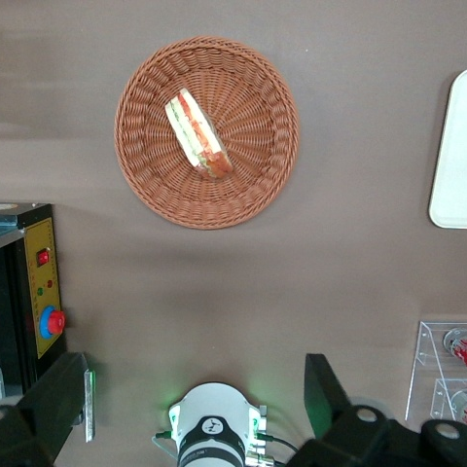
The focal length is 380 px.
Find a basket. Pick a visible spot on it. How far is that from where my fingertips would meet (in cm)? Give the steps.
Where the fingertips would meet: at (197, 359), depth ≈ 16.3 cm
Basket: at (145, 176), depth ≈ 63.9 cm
Forward = object depth − fingertip depth = 63.9 − 16.3 = 47.6 cm
Right of the fingertips ≈ -12.3 cm
Down from the fingertips ≈ -15.7 cm
Distance = √(forward² + right² + down²) = √(47.6² + (-12.3)² + (-15.7)²) = 51.6 cm
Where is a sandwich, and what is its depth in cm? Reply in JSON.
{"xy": [197, 132], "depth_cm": 54.7}
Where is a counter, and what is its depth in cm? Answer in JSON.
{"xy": [203, 292], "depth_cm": 72.1}
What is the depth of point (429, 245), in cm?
68.6
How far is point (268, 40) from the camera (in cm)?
60.8
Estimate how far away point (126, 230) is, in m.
0.695
